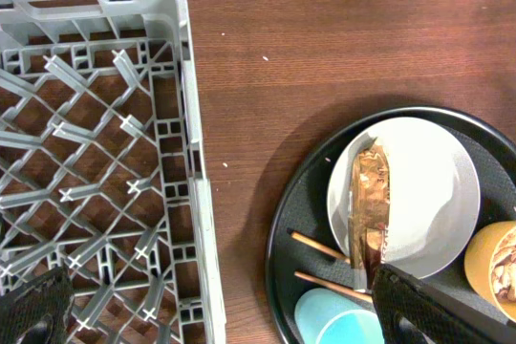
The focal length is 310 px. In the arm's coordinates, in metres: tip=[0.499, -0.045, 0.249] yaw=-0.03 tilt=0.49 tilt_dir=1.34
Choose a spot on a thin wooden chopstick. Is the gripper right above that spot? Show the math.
Thin wooden chopstick: at (335, 287)
Going straight down, the gripper lands at: (204, 219)
Error right in the image ~ 0.156 m
Error up in the image ~ -0.092 m
Image right, in the arm's axes = (cos(yaw), sin(yaw)) = (cos(-0.03), sin(-0.03)) = (1.000, -0.030)
Image up, in the arm's axes = (-sin(yaw), cos(yaw)) = (0.030, 1.000)
Move = error right * image right + error up * image up = 0.156 * (1.000, -0.030) + (-0.092) * (0.030, 1.000) = (0.153, -0.097) m
Goal = tip + move = (0.499, -0.045) + (0.153, -0.097) = (0.652, -0.142) m
Distance to move = sqrt(0.153**2 + (-0.097)**2) = 0.181 m
Lined up (within 0.02 m)? 0.181 >= 0.02, so no
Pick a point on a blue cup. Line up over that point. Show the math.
Blue cup: at (349, 328)
Going straight down, the gripper lands at: (204, 219)
Error right in the image ~ 0.147 m
Error up in the image ~ -0.117 m
Image right, in the arm's axes = (cos(yaw), sin(yaw)) = (cos(-0.03), sin(-0.03)) = (1.000, -0.030)
Image up, in the arm's axes = (-sin(yaw), cos(yaw)) = (0.030, 1.000)
Move = error right * image right + error up * image up = 0.147 * (1.000, -0.030) + (-0.117) * (0.030, 1.000) = (0.143, -0.121) m
Goal = tip + move = (0.499, -0.045) + (0.143, -0.121) = (0.642, -0.166) m
Distance to move = sqrt(0.143**2 + (-0.121)**2) = 0.187 m
Lined up before moving (within 0.02 m)? 0.187 >= 0.02, so no
